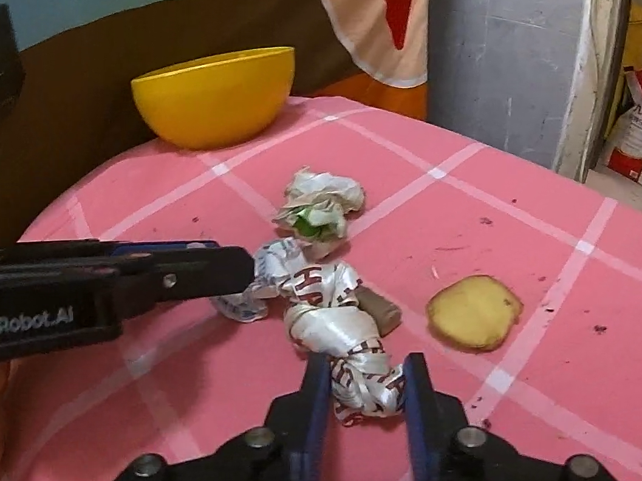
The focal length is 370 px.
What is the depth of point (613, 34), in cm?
38.9
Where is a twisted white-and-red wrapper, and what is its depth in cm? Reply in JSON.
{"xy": [337, 325], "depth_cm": 11.8}
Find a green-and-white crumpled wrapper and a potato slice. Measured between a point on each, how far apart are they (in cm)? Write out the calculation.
Green-and-white crumpled wrapper: pixel (319, 204), depth ≈ 17.5 cm
Potato slice: pixel (474, 313), depth ≈ 14.1 cm
Offset across the image ≈ 8.1 cm
Depth offset = 17.5 - 14.1 = 3.4 cm
Straight-line distance = sqrt(offset across the image^2 + depth offset^2) = sqrt(8.1^2 + 3.4^2) = 8.8 cm
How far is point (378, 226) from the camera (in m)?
0.197
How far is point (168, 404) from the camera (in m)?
0.120
